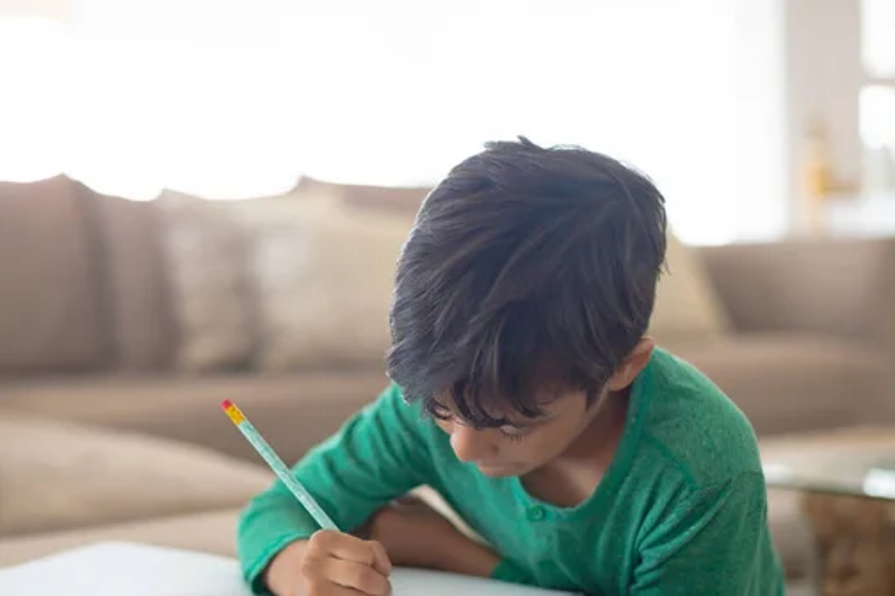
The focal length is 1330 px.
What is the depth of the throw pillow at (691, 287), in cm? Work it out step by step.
Endpoints: (672, 230), (672, 341)
Real size ≈ 26.2 cm
Apparent size = 341 - 230 = 111 px
Depth = focal length · real size / apparent size = 1330 · 26.2 / 111 = 313.9 cm
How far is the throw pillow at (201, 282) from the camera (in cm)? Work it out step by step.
Endpoints: (195, 197), (221, 371)
Real size ≈ 36.0 cm
Apparent size = √((221 - 195)² + (371 - 197)²) = 176 px
Depth = focal length · real size / apparent size = 1330 · 36.0 / 176 = 272.0 cm
